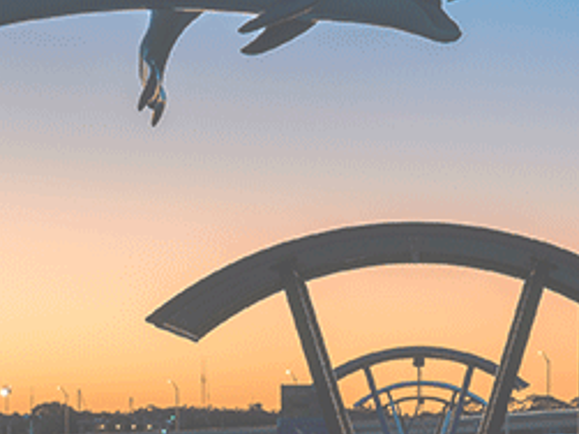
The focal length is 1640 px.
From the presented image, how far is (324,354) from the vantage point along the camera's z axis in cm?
1757

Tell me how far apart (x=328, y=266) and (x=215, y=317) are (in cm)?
132

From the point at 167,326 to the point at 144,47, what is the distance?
1051cm

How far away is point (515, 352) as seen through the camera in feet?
56.4

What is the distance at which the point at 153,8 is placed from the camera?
18.1 feet

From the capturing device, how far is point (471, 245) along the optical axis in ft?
56.3

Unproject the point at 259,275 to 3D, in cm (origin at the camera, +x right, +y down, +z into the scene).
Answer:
(-31, 62, 1746)

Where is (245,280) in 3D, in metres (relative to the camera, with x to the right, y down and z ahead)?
(-0.46, 0.67, 17.44)

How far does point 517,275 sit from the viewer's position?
17.4m

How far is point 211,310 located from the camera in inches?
692

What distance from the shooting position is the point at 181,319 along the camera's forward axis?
56.6 ft

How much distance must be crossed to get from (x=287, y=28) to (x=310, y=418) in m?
59.6

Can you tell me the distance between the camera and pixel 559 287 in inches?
682

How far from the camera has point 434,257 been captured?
1750 centimetres

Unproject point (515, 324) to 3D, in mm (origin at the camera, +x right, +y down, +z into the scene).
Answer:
(2365, 1124, 17147)
